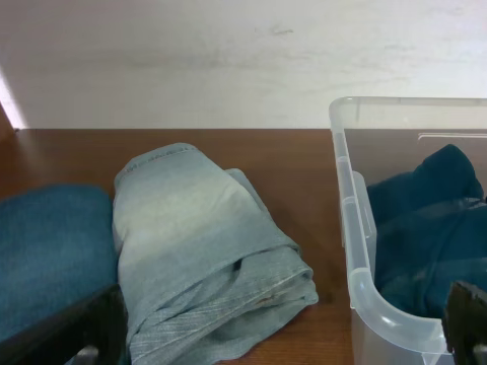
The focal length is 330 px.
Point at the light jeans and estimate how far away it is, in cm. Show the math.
Position in the image: (216, 274)
Edge pixels: (119, 264), (290, 239)
Apparent span = sqrt((290 - 119)^2 + (264 - 239)^2) = 173 px
True span ≈ 15.0 cm
Distance from the camera = focal length * true span / apparent span = 330 * 15.0 / 173 = 28.6 cm
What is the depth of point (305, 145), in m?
0.568
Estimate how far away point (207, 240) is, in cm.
28.8
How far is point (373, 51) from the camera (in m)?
0.548
